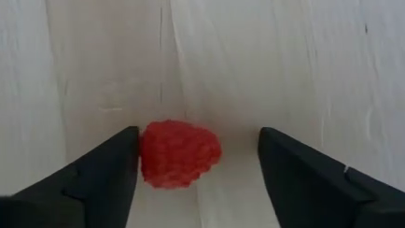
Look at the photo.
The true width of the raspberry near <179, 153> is 27 mm.
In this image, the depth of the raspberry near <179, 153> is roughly 96 mm.
